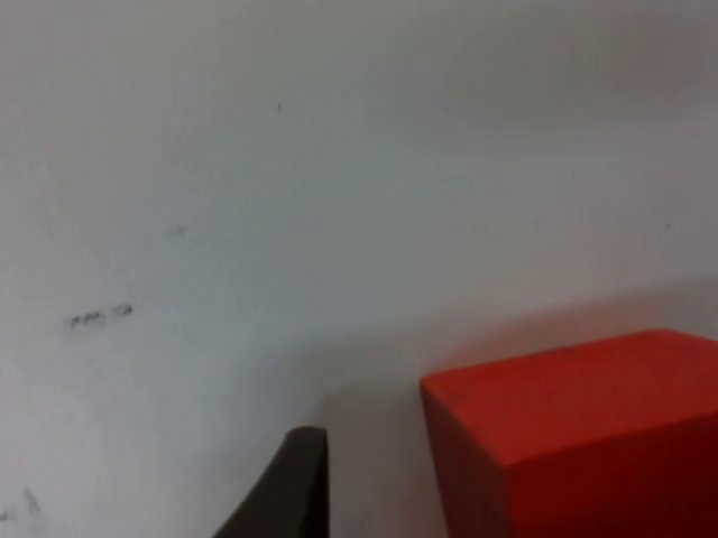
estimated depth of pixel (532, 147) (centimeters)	13.4
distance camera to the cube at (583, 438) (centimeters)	8.6
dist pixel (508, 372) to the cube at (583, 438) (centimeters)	3.8
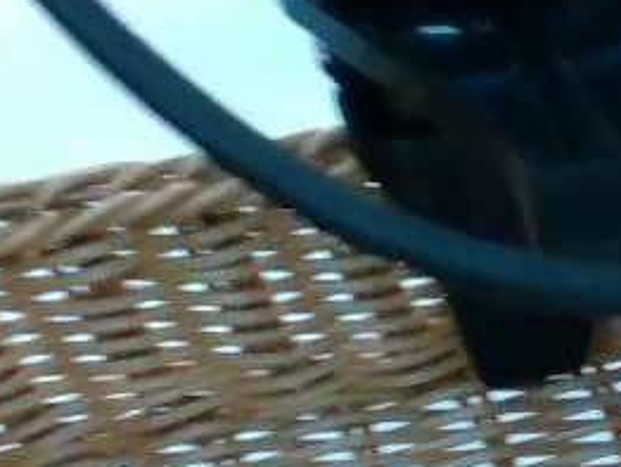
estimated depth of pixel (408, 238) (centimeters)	18.9
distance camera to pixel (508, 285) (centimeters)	18.4
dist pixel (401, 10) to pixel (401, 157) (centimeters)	2.5
